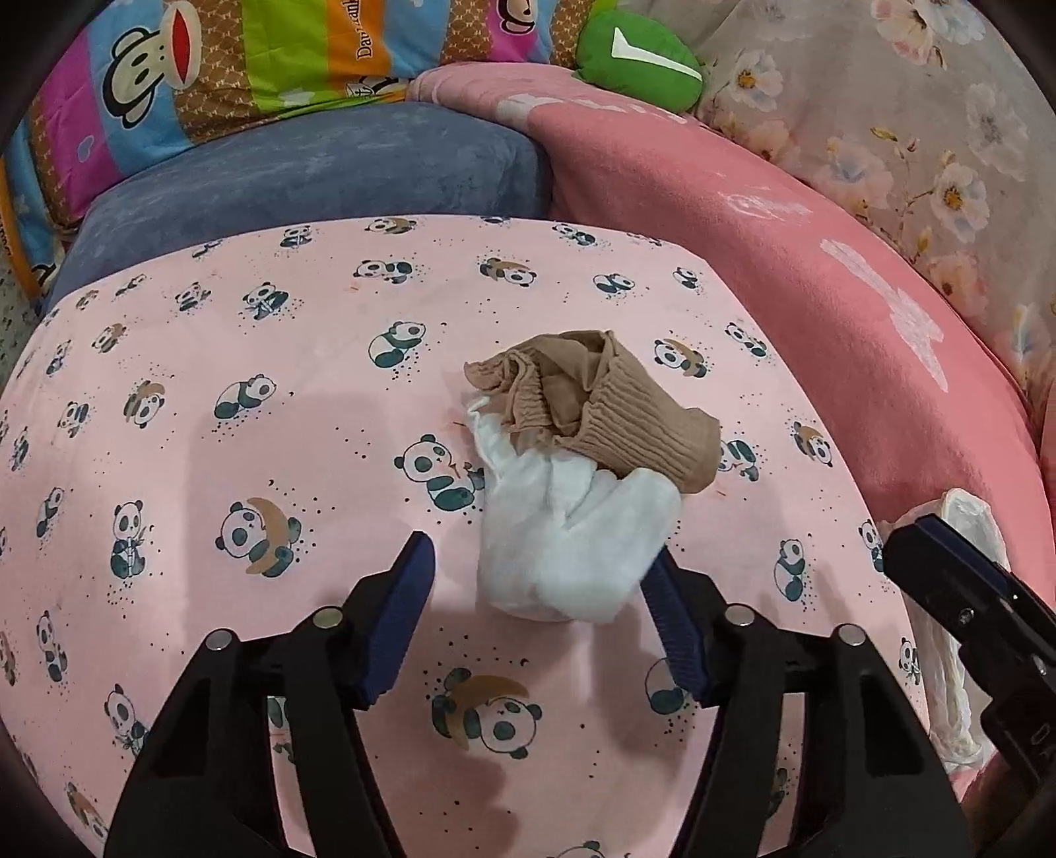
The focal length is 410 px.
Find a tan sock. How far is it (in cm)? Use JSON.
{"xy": [608, 403], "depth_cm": 12.9}
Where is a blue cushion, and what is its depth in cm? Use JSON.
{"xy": [317, 179], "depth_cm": 33.6}
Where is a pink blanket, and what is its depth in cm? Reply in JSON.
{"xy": [759, 264], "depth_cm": 33.3}
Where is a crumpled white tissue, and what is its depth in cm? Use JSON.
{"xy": [568, 542], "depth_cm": 10.9}
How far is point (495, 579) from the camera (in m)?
0.113
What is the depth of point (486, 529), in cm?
13.0
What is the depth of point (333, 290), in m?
0.199
